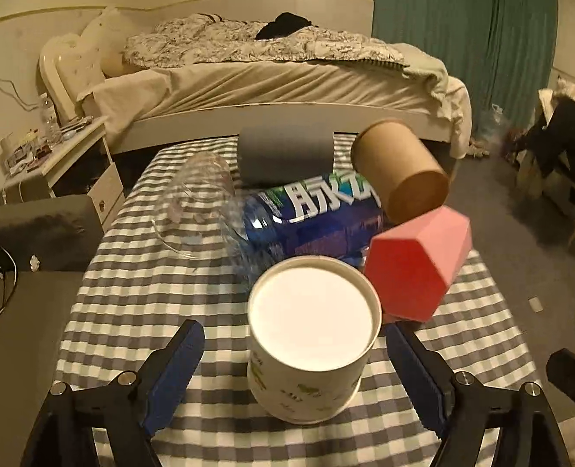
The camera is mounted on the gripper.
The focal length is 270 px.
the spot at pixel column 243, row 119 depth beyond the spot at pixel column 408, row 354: 99.4 cm.
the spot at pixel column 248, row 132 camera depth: 27.5 cm.
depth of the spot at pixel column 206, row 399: 13.8 cm.
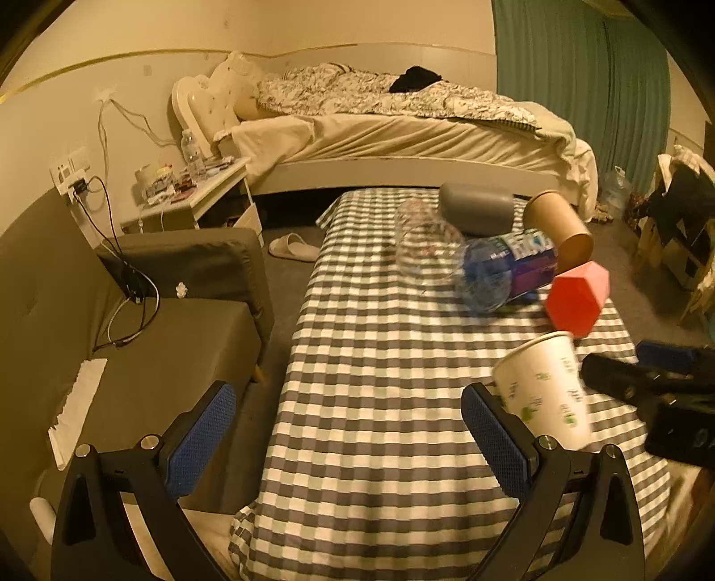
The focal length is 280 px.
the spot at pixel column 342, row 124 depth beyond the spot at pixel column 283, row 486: 84.4 cm.
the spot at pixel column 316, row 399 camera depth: 21.0 cm.
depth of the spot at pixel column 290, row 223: 145.4 cm.
